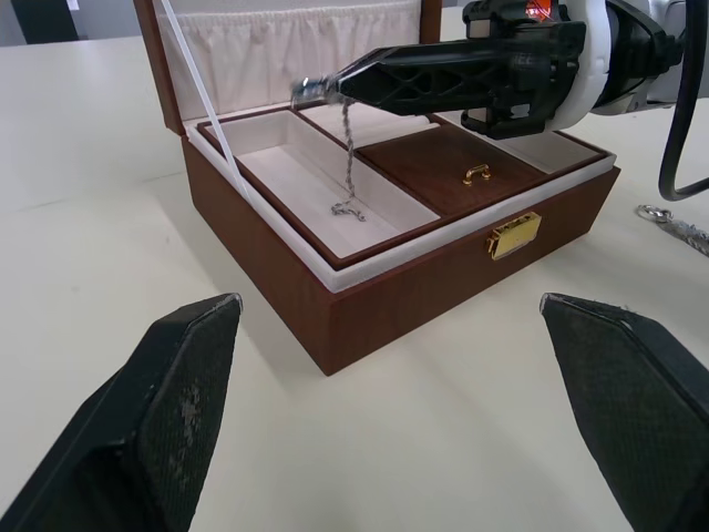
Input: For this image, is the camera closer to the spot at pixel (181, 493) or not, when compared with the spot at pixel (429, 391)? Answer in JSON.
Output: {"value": true}
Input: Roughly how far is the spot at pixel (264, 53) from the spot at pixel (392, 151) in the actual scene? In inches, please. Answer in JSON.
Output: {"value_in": 4.9}
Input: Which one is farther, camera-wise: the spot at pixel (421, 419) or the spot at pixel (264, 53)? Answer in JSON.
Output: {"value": "spot at pixel (264, 53)"}
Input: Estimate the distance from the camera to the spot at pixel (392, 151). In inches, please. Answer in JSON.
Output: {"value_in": 10.3}
